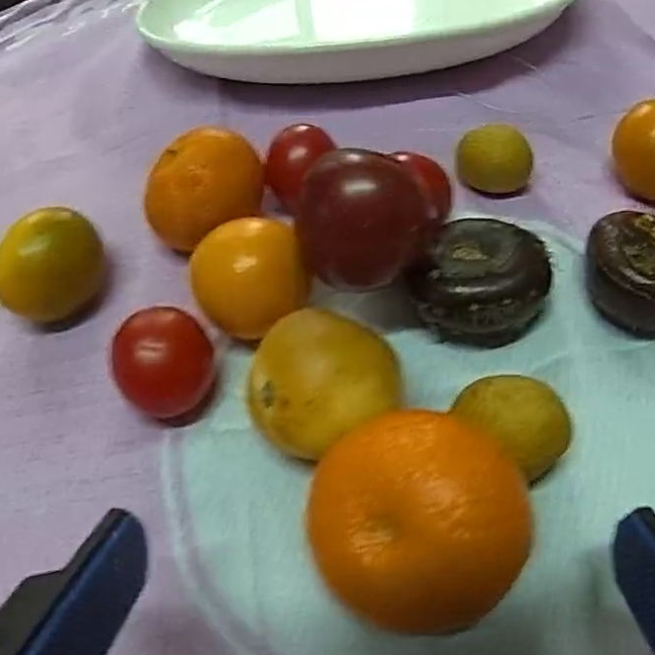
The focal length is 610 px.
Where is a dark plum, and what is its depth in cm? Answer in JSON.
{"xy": [360, 217], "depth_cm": 14.4}
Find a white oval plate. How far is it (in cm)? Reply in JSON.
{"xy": [356, 2], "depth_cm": 32.6}
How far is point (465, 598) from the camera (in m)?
0.102
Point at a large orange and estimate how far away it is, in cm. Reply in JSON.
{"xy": [420, 521], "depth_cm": 10.3}
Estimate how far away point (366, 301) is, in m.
0.183
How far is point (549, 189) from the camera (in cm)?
21.0
